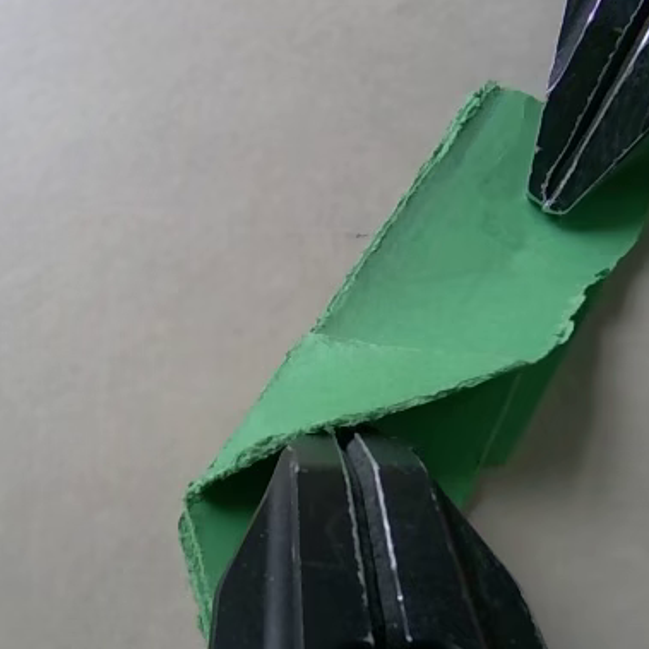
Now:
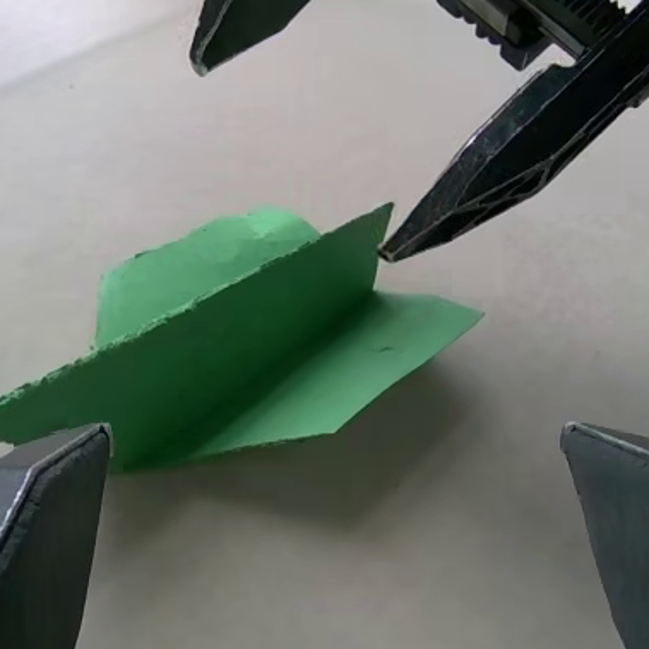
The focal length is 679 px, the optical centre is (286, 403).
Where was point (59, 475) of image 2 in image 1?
on the gripper
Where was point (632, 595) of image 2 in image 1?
on the gripper
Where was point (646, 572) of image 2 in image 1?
on the gripper
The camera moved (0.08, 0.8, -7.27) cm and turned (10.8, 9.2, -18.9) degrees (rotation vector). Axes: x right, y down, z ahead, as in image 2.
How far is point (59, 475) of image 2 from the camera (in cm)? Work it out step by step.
Same point in image 1: it moves with the camera, so can't triangulate
Depth by eye ≈ 7.7 cm
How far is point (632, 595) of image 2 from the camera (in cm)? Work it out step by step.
Same point in image 1: it moves with the camera, so can't triangulate
Depth by eye ≈ 8.4 cm
